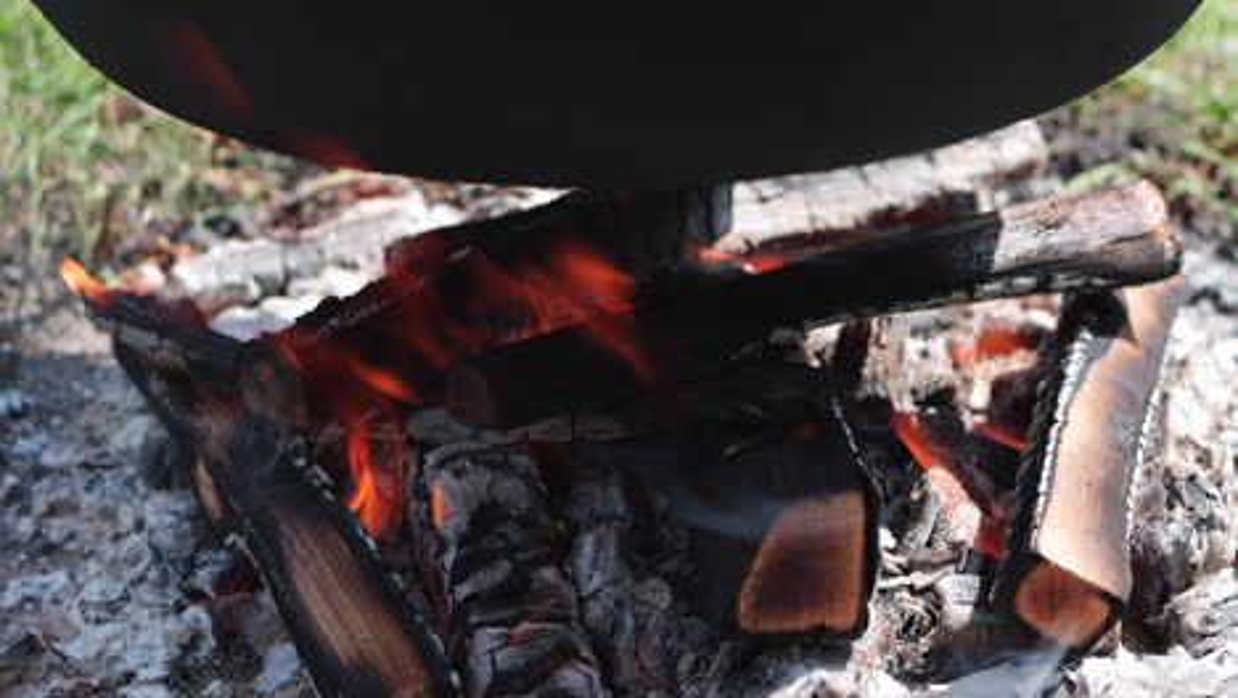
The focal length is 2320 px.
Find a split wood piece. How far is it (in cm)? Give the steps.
Pixel: (824, 300)
Endpoints: (448, 395), (1167, 215)
Size in the image = sqrt((1167 - 448)^2 + (395 - 215)^2) = 741 px
Real size ≈ 33.0 cm
Distance = focal length * real size / size in the image = 2320 * 33.0 / 741 = 103.3 cm
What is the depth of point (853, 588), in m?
1.01
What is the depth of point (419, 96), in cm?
84.9
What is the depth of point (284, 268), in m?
1.31
